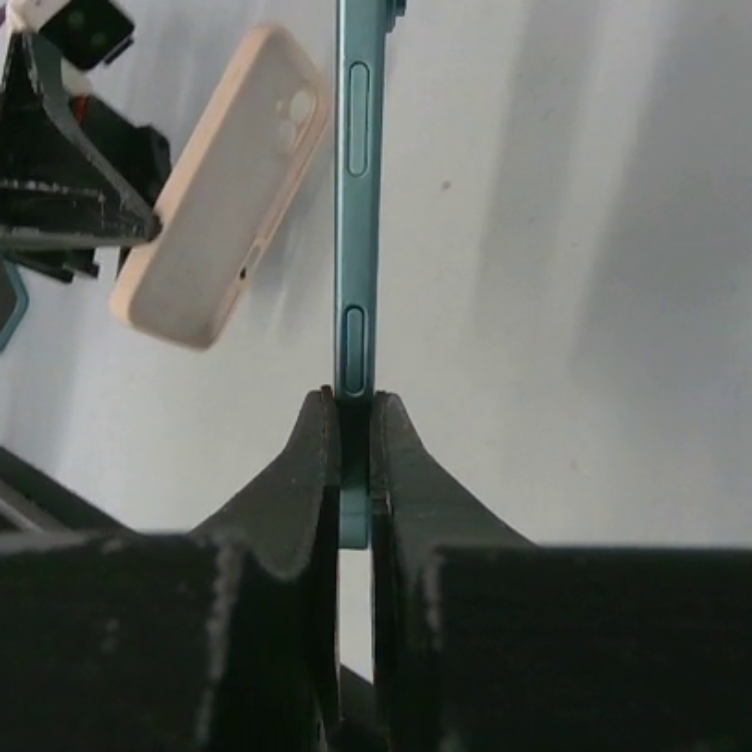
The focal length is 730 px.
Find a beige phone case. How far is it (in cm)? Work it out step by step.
Location: (231, 187)
Edge pixels: (152, 334), (303, 51)
Span in pixels = √((303 − 152)² + (334 − 51)²) = 321 px
True span ≈ 14.8 cm
Distance from the camera = focal length × true span ÷ span in pixels = 730 × 14.8 ÷ 321 = 33.7 cm
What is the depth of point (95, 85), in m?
0.552
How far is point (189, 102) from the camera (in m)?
0.478
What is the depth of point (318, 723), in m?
0.072
